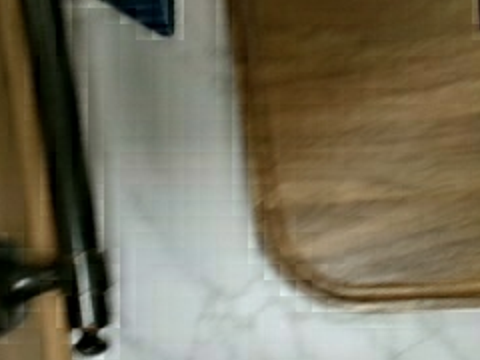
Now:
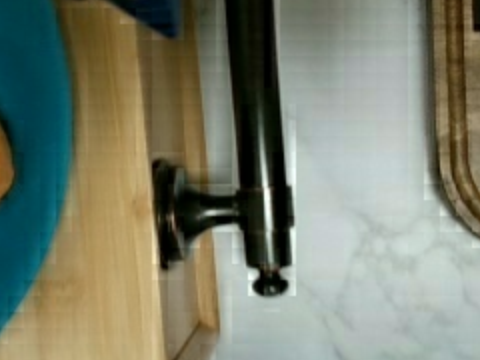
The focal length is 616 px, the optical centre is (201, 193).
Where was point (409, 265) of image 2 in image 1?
[247, 323]
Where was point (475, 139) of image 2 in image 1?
[286, 206]
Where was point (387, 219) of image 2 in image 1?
[225, 282]
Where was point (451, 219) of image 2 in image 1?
[277, 277]
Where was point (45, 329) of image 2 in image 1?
out of view
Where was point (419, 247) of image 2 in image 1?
[255, 306]
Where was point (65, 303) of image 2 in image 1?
out of view
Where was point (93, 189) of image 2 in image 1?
out of view
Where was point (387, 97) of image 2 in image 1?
[216, 171]
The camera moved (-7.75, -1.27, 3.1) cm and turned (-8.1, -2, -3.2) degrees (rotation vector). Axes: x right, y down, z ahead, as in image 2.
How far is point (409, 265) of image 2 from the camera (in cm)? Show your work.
Same point in image 1: (247, 323)
Lens distortion: small
Without the rotation = (247, 323) rotated by (8.1, 2, 3.2) degrees = (263, 237)
Shift in x = 263 − 409 = -146 px
Pixels from centre = 263 − 201 = 62 px
Depth = (focal length × move right − pixels from centre × move ahead) ÷ shift = (616 × (-7.75) − 62 × 3.1) ÷ (-146) = (-4774 − 192.2) ÷ (-146) = -4966.2 ÷ (-146) = 34.0 cm
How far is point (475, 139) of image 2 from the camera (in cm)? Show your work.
Same point in image 1: (286, 206)
Lens distortion: small
Without the rotation = (286, 206) rotated by (8.1, 2, 3.2) degrees = (310, 124)
Shift in x = 310 − 475 = -165 px
Pixels from centre = 310 − 201 = 109 px
Depth = (focal length × move right − pixels from centre × move ahead) ÷ shift = (616 × (-7.75) − 109 × 3.1) ÷ (-165) = (-4774 − 337.9) ÷ (-165) = -5111.9 ÷ (-165) = 31.0 cm
